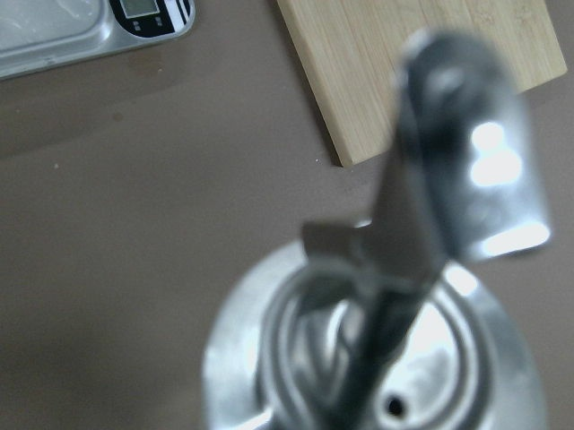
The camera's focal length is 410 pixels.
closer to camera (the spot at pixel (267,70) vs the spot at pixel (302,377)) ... spot at pixel (302,377)
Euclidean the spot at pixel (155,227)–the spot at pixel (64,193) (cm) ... 6.1
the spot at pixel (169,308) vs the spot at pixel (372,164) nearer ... spot at pixel (169,308)
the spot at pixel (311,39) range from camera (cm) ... 30.4
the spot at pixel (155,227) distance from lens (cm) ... 28.5
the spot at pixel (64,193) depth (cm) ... 26.9
